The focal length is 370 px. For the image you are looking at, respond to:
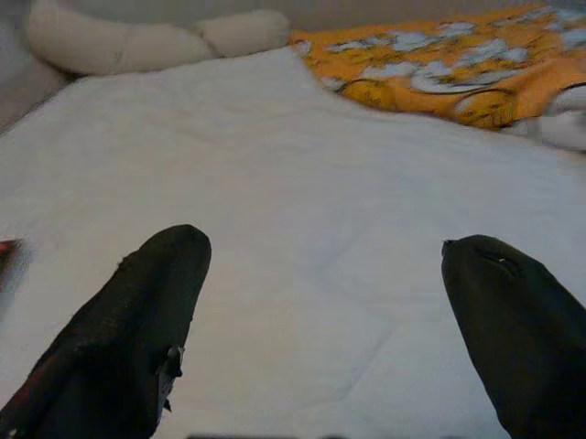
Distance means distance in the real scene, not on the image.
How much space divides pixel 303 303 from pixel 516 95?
17.85 inches

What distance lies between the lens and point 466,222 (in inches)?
16.62

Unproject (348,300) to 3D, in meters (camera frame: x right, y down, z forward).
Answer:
(0.048, 0.078, 0.355)

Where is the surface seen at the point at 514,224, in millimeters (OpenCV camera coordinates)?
(237, 6, 410)

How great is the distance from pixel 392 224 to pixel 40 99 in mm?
980

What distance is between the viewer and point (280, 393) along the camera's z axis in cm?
29.4

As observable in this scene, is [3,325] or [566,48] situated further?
[566,48]

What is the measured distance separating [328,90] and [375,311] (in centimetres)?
58.8

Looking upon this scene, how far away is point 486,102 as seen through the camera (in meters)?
0.57

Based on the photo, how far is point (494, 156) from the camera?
52.2cm

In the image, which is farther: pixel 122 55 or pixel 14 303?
pixel 122 55

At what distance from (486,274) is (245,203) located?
434mm

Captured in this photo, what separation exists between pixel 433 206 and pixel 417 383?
226 mm

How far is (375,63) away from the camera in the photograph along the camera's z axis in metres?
0.89

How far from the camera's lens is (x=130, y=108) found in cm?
85.8

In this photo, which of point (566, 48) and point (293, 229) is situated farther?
point (566, 48)

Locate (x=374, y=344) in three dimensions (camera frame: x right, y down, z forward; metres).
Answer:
(0.064, 0.107, 0.317)

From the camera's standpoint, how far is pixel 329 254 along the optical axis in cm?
40.6

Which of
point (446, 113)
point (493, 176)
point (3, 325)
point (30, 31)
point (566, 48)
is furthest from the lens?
point (30, 31)

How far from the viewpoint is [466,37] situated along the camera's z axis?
3.283 ft

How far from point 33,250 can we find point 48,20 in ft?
2.94

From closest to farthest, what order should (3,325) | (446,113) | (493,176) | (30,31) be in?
(3,325), (493,176), (446,113), (30,31)

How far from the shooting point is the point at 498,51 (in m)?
0.86
